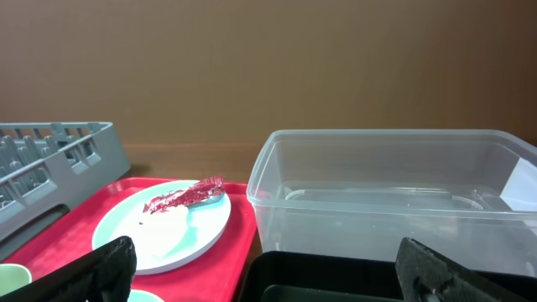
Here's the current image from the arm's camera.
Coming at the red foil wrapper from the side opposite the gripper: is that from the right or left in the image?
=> Left
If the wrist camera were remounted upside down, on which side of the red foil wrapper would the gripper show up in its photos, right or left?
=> Left
